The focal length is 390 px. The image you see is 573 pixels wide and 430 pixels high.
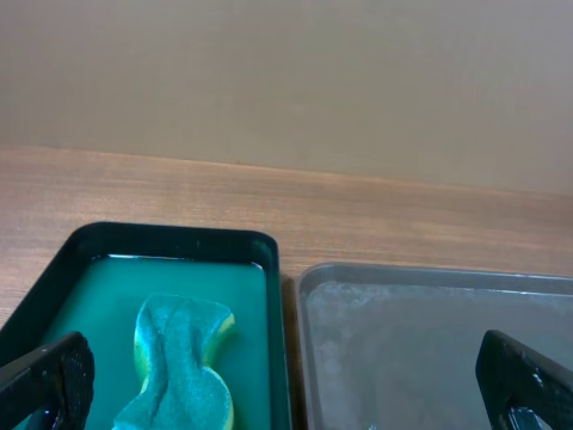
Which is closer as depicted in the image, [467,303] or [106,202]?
[467,303]

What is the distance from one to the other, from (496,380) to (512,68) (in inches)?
23.52

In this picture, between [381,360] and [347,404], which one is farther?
[381,360]

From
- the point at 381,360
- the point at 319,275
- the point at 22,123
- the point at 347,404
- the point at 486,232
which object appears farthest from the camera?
the point at 22,123

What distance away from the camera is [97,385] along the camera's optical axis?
9.2 cm

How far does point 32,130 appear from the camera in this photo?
576mm

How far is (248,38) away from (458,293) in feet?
1.34

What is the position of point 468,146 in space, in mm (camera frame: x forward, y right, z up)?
(613, 289, 109)

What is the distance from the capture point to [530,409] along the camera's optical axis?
0.07m

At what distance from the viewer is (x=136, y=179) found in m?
0.53

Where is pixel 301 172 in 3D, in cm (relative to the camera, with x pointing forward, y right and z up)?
(61.5, 2.3, 6.7)

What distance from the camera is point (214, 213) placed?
481 millimetres

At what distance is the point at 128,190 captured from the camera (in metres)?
0.50

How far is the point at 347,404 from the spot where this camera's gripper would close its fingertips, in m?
0.21

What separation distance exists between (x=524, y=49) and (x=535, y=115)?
0.10m

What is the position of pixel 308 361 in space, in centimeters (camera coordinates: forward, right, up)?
(29.9, 1.7, -11.3)

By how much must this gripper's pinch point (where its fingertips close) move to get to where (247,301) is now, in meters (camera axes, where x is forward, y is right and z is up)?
(0.251, -0.034, -0.043)

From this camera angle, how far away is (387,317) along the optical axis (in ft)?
1.16

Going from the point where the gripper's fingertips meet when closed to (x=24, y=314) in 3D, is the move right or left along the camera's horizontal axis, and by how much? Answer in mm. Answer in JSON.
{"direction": "left", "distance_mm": 182}

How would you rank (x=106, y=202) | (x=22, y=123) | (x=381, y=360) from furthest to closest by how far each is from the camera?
1. (x=22, y=123)
2. (x=106, y=202)
3. (x=381, y=360)

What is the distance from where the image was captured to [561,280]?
41.1cm

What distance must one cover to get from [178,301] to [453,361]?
22.7 cm

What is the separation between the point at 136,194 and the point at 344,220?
271mm

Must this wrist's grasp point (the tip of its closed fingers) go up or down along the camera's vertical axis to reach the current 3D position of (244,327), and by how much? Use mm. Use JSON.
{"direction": "down", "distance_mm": 59}

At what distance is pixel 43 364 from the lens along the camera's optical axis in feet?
0.25

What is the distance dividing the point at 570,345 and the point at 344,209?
282 millimetres

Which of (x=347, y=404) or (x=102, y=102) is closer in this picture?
(x=347, y=404)
